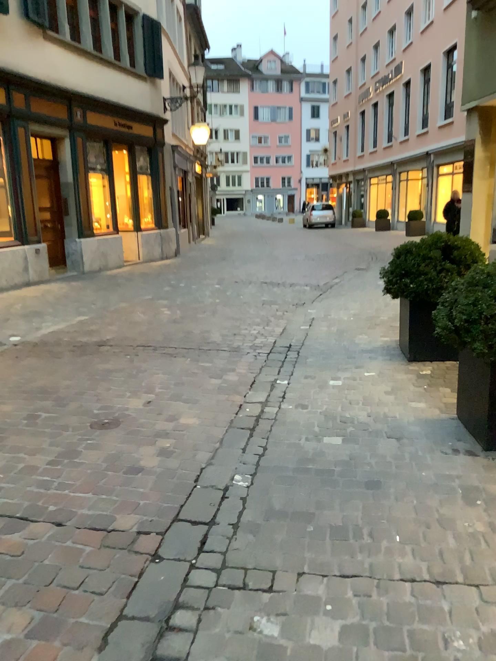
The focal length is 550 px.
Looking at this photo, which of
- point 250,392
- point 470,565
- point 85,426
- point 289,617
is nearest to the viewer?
point 289,617

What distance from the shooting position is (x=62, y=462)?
8.99 feet

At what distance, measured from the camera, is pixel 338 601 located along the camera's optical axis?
1.78 meters

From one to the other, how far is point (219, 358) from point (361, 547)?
2647 millimetres

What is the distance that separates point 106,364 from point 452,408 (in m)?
2.61

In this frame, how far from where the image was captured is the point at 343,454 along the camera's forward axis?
112 inches

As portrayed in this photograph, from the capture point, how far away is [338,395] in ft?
12.1

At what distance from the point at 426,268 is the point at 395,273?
0.38 metres

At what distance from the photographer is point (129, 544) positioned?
2.11 metres

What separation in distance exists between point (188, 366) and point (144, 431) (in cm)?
124

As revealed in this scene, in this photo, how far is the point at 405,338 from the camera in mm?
4508

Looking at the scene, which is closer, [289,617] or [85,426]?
[289,617]

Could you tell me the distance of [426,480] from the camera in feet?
8.25

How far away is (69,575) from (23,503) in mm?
566

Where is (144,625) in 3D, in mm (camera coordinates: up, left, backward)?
(-944, 320, -1713)

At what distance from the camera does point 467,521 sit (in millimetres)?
2172

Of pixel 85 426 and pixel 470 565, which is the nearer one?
pixel 470 565

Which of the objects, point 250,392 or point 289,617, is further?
point 250,392

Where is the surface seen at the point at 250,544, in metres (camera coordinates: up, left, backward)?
(-0.85, -0.01, -2.11)

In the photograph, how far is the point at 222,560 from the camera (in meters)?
2.02

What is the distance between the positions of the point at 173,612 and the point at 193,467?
1.00 meters

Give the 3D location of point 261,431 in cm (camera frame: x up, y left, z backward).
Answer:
(-63, -8, -317)

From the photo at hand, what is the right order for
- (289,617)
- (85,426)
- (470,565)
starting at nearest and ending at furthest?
1. (289,617)
2. (470,565)
3. (85,426)
